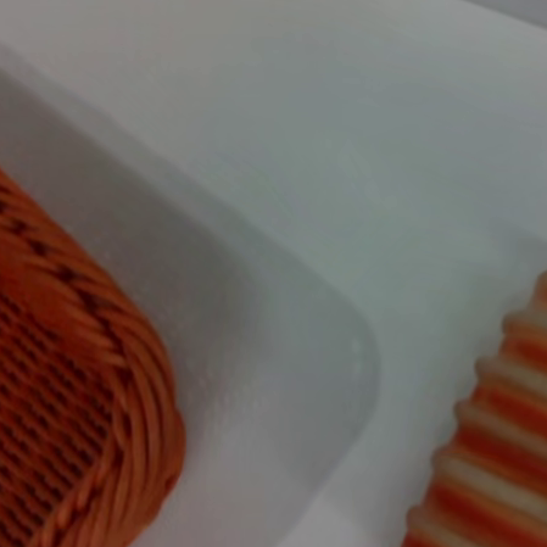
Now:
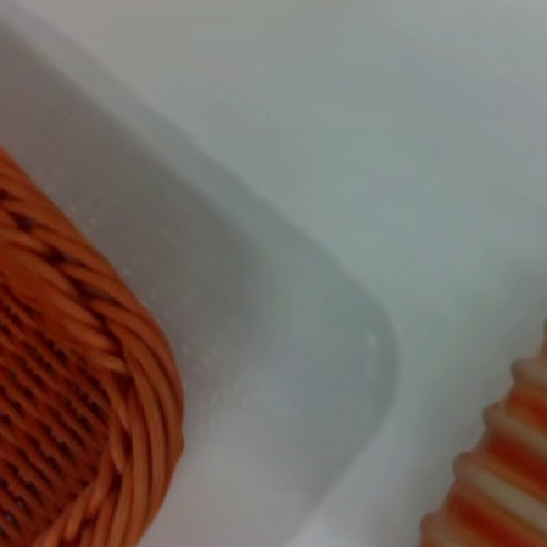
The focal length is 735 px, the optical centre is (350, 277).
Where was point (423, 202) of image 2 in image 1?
[397, 221]
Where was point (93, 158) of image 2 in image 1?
[105, 199]
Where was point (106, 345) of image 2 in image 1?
[109, 344]
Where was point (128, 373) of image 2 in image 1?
[127, 366]
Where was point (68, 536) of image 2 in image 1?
[80, 504]
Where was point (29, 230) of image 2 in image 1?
[44, 254]
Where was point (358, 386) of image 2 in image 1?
[344, 388]
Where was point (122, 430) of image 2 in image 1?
[123, 413]
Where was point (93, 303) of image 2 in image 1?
[98, 311]
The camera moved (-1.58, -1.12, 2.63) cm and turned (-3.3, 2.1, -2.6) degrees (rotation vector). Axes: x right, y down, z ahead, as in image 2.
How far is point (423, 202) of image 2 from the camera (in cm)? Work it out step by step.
Same point in image 1: (397, 221)
Lens distortion: small
With the camera's turn undone = (397, 221) rotated by (3.3, -2.1, 2.6) degrees = (374, 180)
Disparity in x = 374 - 423 = -49 px
Pixels from centre = 374 - 350 = 24 px
Depth = (focal length * move right - pixels from centre * move ahead) / disparity = (735 * (-1.58) - 24 * 2.63) / (-49) = (-1161.3 - 63.12) / (-49) = -1224.42 / (-49) = 25.0 cm
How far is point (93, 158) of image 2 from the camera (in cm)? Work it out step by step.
Same point in image 1: (105, 199)
Lens distortion: small
With the camera's turn undone = (105, 199) rotated by (3.3, -2.1, 2.6) degrees = (77, 143)
Disparity in x = 77 - 93 = -16 px
Pixels from centre = 77 - 350 = -273 px
Depth = (focal length * move right - pixels from centre * move ahead) / disparity = (735 * (-1.58) - (-273) * 2.63) / (-16) = (-1161.3 - (-717.99)) / (-16) = -443.31 / (-16) = 27.7 cm
